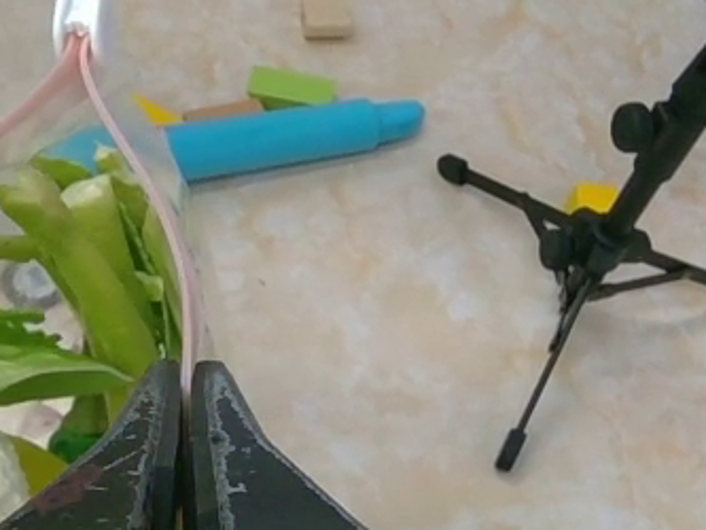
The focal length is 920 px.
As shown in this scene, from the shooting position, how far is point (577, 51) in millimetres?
669

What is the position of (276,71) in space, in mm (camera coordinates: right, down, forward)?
(-51, -125, 592)

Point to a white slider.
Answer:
(79, 15)

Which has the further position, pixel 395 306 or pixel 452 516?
pixel 395 306

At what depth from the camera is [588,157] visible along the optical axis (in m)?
0.613

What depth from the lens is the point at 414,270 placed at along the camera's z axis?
54.0 cm

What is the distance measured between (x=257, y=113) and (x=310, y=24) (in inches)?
4.43

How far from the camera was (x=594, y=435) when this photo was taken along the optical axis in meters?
0.500

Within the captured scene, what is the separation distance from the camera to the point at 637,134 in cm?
41.3

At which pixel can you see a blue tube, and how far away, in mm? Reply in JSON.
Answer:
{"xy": [291, 136], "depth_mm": 549}

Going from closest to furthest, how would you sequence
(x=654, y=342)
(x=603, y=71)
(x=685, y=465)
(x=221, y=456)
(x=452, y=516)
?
(x=221, y=456) → (x=452, y=516) → (x=685, y=465) → (x=654, y=342) → (x=603, y=71)

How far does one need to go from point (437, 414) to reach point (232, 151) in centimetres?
18.9

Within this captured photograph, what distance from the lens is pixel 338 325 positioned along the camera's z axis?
20.10 inches

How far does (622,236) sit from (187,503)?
0.410 metres

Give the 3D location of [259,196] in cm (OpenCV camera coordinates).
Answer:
(-5.8, -4.2, 55.3)

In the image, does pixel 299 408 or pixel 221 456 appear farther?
pixel 299 408

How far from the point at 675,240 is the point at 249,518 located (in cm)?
53.9

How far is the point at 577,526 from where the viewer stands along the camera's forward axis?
0.469 m

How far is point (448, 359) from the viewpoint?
1.676ft
